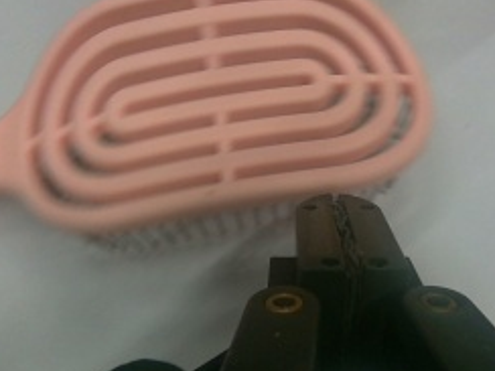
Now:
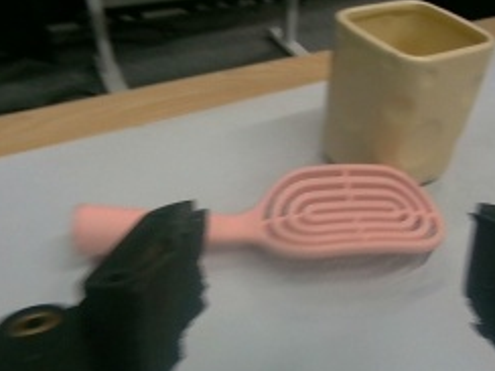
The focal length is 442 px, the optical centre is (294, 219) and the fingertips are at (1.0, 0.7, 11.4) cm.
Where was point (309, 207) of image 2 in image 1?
[117, 99]
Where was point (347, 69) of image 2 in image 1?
out of view
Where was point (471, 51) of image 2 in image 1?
out of view
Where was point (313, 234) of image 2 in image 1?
[118, 169]
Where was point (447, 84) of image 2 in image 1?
out of view
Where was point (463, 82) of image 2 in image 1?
out of view
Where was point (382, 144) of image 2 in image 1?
out of view
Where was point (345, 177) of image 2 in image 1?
[204, 10]
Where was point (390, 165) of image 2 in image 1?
out of view
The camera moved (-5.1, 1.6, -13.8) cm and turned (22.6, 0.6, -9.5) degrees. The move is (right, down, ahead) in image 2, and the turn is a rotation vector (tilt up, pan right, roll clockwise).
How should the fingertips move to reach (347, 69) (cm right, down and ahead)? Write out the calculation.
Match in image 1: out of view, so can't triangulate
Estimated depth ≈ 28.6 cm
Right of the camera = (x − centre x) × depth / focal length = (347 − 294) × 28.6 / 442 = 3.4 cm
Down from the camera = (y − centre y) × depth / focal length = (69 − 219) × 28.6 / 442 = -9.7 cm
Offset = (right, down, depth) − fingertips = (3.4, -9.7, 28.6) − (1.0, 0.7, 11.4) = (2.4, -10.4, 17.2) cm
Would the fingertips close on that exact spot? no
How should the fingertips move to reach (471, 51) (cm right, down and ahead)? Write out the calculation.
Match in image 1: out of view, so can't triangulate
Estimated depth ≈ 26.2 cm
Right of the camera = (x − centre x) × depth / focal length = (471 − 294) × 26.2 / 442 = 10.5 cm
Down from the camera = (y − centre y) × depth / focal length = (51 − 219) × 26.2 / 442 = -10.0 cm
Offset = (right, down, depth) − fingertips = (10.5, -10.0, 26.2) − (1.0, 0.7, 11.4) = (9.5, -10.7, 14.8) cm
Would the fingertips close on that exact spot? no
